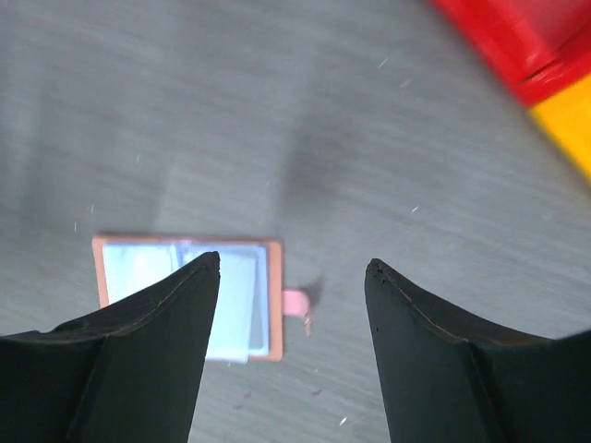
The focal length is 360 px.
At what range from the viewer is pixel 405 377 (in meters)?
0.10

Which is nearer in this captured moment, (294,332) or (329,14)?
(329,14)

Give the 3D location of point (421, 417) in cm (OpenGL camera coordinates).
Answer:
(2.9, -4.6, -8.4)

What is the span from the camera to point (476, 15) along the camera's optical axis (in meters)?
0.21

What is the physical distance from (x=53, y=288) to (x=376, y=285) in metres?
0.31

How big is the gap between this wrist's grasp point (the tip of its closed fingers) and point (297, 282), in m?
0.14

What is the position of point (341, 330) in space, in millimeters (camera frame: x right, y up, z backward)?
(36, -89, -294)

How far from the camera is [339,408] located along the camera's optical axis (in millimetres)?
308

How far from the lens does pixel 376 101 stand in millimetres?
256

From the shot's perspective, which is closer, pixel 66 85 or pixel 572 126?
pixel 572 126

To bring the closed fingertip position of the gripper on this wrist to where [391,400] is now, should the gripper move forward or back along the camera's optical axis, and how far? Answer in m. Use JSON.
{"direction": "back", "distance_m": 0.040}

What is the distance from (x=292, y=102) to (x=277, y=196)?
70 millimetres

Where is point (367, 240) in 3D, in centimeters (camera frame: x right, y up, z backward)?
(5.4, -1.5, -27.7)

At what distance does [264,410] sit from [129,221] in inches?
7.88

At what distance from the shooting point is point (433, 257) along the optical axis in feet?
0.90

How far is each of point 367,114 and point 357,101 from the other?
12mm

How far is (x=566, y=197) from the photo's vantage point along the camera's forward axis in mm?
254

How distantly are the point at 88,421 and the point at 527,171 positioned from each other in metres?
0.28

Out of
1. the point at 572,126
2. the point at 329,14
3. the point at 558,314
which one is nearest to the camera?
the point at 572,126

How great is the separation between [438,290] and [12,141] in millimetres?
363

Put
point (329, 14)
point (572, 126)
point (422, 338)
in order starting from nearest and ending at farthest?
1. point (422, 338)
2. point (572, 126)
3. point (329, 14)

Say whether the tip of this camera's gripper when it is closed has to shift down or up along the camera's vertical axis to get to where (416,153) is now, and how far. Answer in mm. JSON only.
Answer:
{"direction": "up", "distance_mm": 67}

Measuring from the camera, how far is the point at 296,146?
0.883ft

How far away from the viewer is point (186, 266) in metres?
0.13

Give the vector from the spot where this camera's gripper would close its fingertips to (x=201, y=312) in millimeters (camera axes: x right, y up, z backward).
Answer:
(-30, -14, 24)

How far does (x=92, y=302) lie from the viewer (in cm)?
31.5

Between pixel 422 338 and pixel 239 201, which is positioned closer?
pixel 422 338
